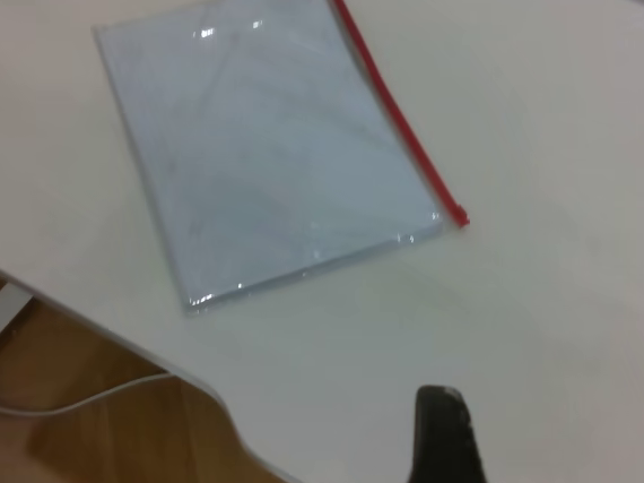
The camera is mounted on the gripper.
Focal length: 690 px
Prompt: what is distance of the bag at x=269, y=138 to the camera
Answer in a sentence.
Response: In this image, the depth of the bag at x=269, y=138 is roughly 59.7 cm.

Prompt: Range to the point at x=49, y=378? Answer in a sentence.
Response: From the lens, the point at x=49, y=378 is about 131.3 cm away.

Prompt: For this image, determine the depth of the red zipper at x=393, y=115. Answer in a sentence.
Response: The estimated depth of the red zipper at x=393, y=115 from the camera is 61.7 cm.

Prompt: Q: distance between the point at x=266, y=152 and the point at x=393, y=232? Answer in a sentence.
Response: Between the point at x=266, y=152 and the point at x=393, y=232, the distance is 13.1 cm.

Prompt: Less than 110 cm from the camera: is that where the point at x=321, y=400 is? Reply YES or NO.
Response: YES

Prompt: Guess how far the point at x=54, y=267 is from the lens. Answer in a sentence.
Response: In this image, the depth of the point at x=54, y=267 is roughly 52.3 cm.

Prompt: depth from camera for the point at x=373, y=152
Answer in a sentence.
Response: From the lens, the point at x=373, y=152 is about 59.6 cm away.

